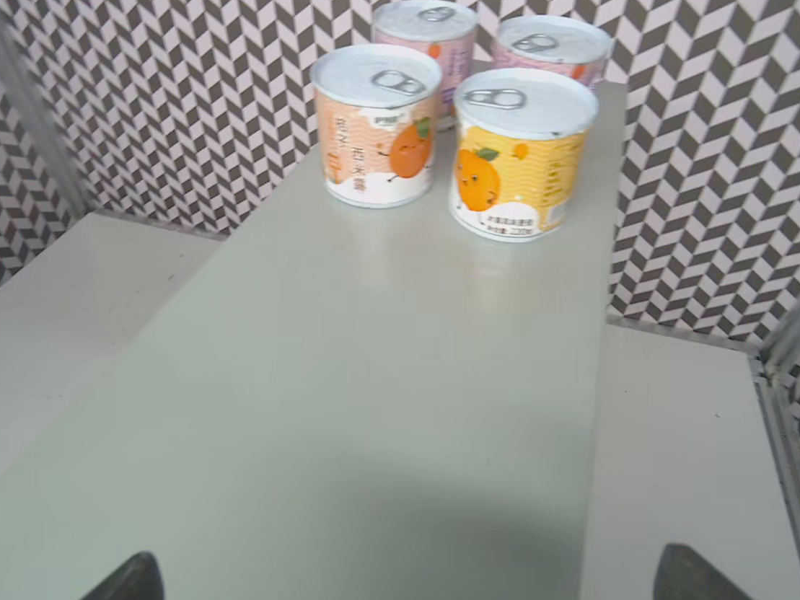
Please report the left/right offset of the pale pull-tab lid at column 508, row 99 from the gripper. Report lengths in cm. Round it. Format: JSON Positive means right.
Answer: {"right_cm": 6}
